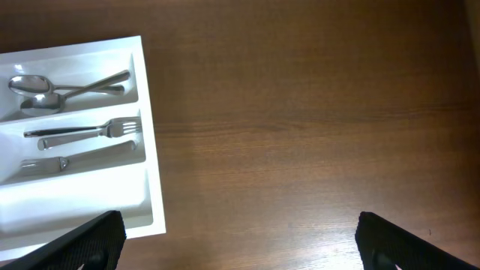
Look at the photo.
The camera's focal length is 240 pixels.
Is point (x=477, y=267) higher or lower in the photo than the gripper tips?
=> lower
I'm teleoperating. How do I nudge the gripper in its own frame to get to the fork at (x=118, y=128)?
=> left 21.9 cm; down 10.3 cm; forward 33.2 cm
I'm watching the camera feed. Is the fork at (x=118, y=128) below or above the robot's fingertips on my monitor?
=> above
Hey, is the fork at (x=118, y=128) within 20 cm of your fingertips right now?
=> nope
